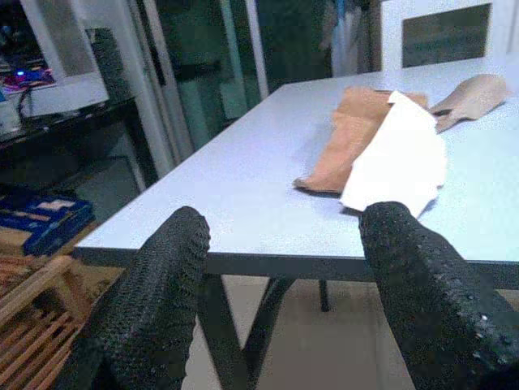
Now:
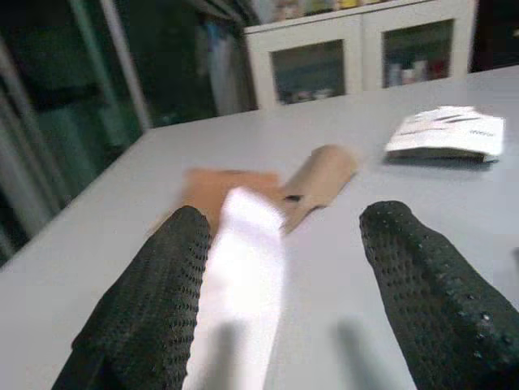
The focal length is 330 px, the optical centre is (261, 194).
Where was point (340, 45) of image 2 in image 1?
[484, 11]
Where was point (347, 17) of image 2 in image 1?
out of view
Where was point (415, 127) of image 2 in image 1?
out of view
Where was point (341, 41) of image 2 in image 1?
[488, 6]
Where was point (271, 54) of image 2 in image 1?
[403, 21]
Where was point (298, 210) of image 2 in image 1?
[448, 120]
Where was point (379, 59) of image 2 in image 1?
out of view
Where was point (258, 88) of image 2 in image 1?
[384, 57]
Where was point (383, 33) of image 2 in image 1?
out of view
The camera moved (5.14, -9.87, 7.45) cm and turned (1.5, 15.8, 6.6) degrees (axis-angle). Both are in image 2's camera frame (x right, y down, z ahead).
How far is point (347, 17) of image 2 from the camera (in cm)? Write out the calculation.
In image 1: out of view, so can't triangulate
Depth by eye ≈ 99.9 cm
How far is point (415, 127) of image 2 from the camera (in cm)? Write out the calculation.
In image 1: out of view, so can't triangulate
Depth by eye ≈ 38.7 cm
